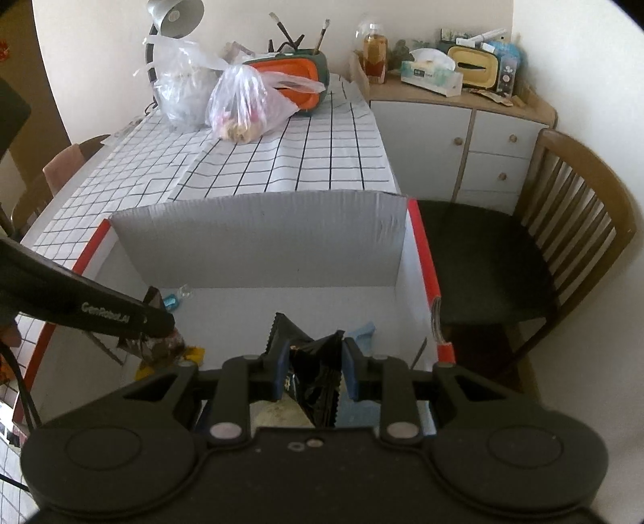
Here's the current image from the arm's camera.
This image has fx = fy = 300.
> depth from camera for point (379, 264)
about 10.4 inches
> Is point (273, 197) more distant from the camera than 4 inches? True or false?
true
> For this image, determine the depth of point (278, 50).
about 21.8 inches
